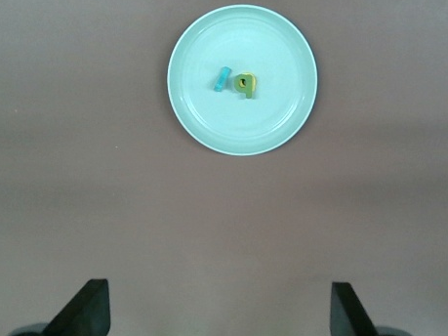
### I'd like to know the width of the blue plate. Answer in millimetres. Just the number.
197

### Need depth of the blue plate from the camera. Answer in millimetres. Just the number.
502

